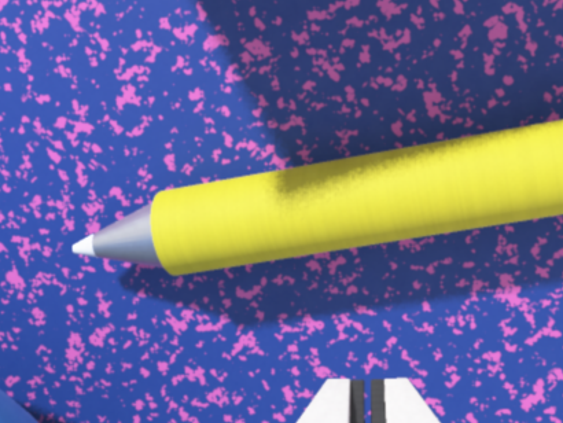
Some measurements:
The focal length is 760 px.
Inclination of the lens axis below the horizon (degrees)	70
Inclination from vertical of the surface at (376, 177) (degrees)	50
